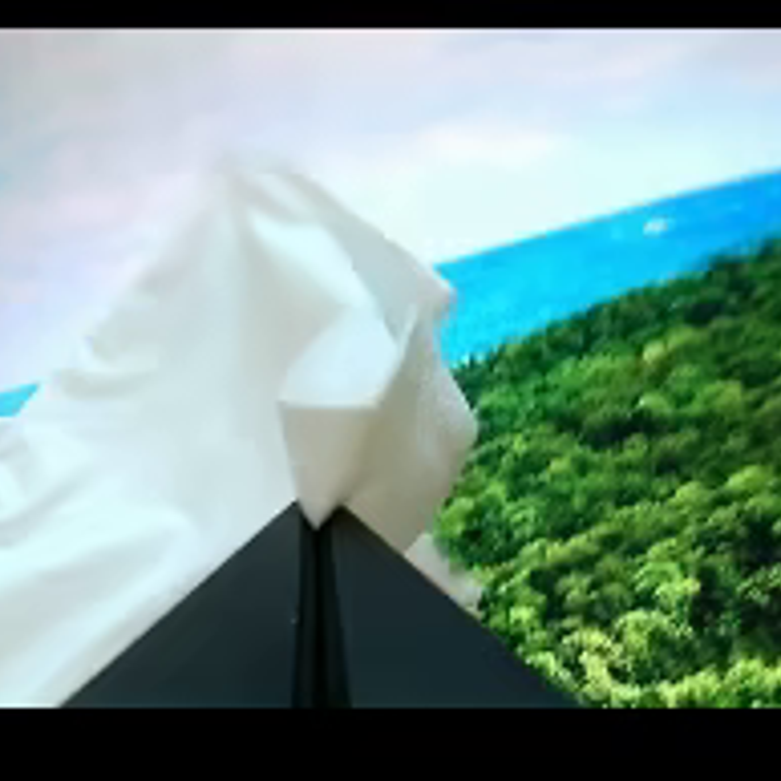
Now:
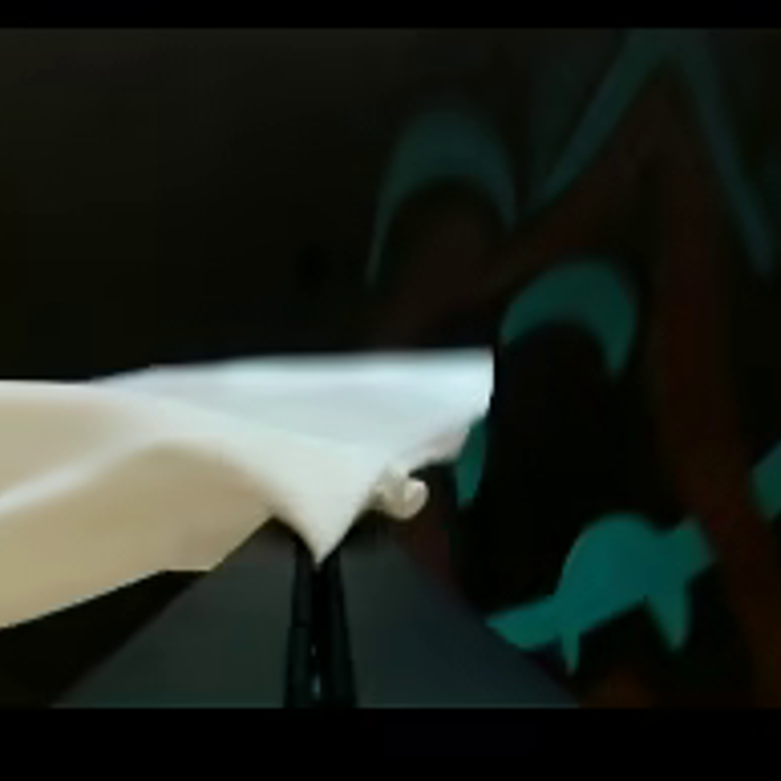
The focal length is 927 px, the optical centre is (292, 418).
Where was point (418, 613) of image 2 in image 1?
on the gripper
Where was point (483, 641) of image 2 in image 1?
on the gripper
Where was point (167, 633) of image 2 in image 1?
on the gripper
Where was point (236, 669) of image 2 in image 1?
on the gripper
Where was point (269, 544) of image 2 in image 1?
on the gripper
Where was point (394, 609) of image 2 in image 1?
on the gripper
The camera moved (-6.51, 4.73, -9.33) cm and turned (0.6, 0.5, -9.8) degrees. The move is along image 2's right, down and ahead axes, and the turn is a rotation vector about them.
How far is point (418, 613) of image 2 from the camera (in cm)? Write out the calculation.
Match in image 1: it moves with the camera, so can't triangulate
Estimated depth ≈ 11.9 cm
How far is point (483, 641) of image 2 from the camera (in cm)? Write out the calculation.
Match in image 1: it moves with the camera, so can't triangulate
Estimated depth ≈ 11.3 cm
